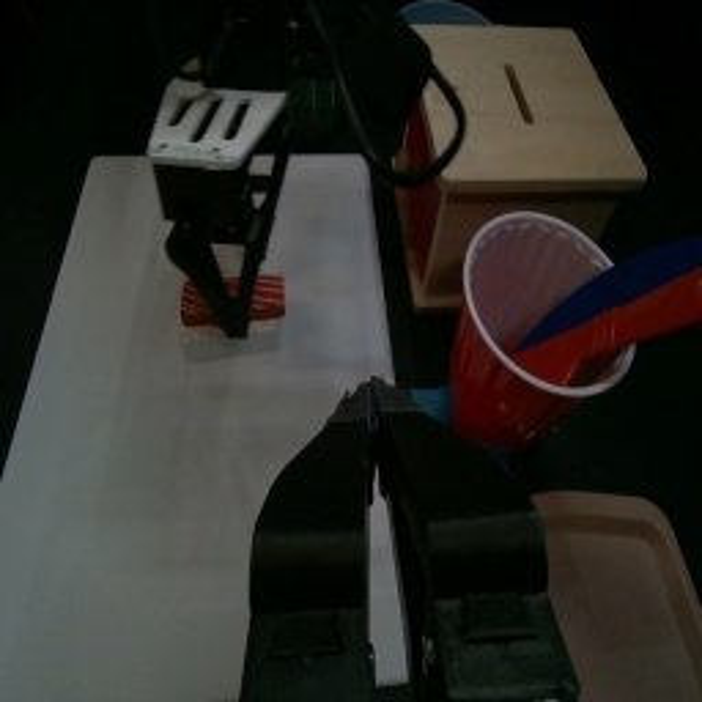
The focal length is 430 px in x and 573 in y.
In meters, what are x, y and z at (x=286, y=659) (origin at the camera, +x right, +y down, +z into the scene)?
(-0.010, 0.036, 0.068)

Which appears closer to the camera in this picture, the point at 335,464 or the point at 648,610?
the point at 335,464

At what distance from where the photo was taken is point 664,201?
45.1 cm

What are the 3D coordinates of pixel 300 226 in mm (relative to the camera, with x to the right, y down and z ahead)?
(-47, -94, 401)

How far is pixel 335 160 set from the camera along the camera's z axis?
1.460 ft

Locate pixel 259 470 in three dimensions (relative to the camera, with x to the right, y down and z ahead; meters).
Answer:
(-0.064, 0.057, 0.298)

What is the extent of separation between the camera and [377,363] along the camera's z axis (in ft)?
1.118

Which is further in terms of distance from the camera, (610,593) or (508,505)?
(610,593)

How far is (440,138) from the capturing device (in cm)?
29.6

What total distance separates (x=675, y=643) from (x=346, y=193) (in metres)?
0.363

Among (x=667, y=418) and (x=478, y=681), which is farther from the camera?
(x=667, y=418)

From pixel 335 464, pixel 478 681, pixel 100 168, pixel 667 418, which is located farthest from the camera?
pixel 100 168

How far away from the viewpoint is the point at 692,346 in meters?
0.369

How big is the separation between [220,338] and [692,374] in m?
0.384

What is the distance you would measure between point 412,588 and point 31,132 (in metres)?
0.530

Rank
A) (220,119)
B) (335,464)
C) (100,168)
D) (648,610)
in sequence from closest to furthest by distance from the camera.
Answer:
(335,464) < (220,119) < (648,610) < (100,168)

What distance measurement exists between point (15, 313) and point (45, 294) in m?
0.024

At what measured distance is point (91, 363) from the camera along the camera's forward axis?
32.7 cm

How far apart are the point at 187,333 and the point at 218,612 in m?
0.147

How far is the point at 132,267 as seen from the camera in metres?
0.369

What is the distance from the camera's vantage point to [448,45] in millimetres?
346

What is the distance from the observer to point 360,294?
0.370 metres

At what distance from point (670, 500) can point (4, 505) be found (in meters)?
0.456
